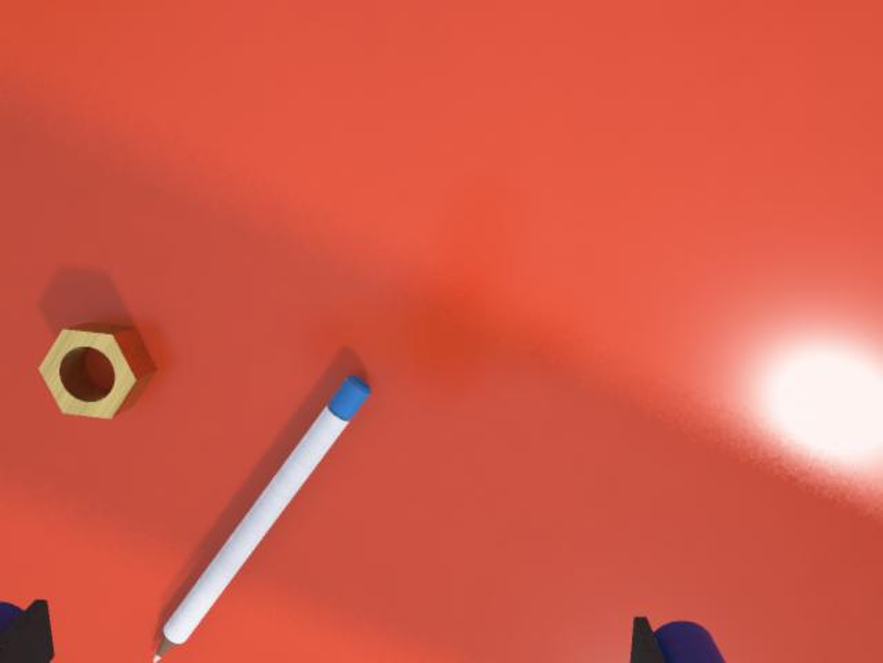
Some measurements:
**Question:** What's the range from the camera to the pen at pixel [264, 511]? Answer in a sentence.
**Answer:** The depth of the pen at pixel [264, 511] is 210 millimetres.

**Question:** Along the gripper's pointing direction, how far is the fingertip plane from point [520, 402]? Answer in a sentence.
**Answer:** The axial distance from the jaws to point [520, 402] is 106 millimetres.

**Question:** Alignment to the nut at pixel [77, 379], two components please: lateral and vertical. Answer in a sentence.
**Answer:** Relative to where the gripper currently aims, the nut at pixel [77, 379] lies 99 millimetres left and 9 millimetres up.

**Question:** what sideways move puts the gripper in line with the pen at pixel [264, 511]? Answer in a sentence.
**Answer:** Laterally, the pen at pixel [264, 511] lies away from the gripper tips by 41 millimetres left.

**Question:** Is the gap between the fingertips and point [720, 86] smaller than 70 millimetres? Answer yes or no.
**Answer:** no

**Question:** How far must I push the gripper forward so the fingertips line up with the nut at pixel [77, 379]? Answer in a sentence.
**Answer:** The forward distance from the fingertips along the approach axis to the nut at pixel [77, 379] is 105 millimetres.

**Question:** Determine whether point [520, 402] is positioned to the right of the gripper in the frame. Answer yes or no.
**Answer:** yes

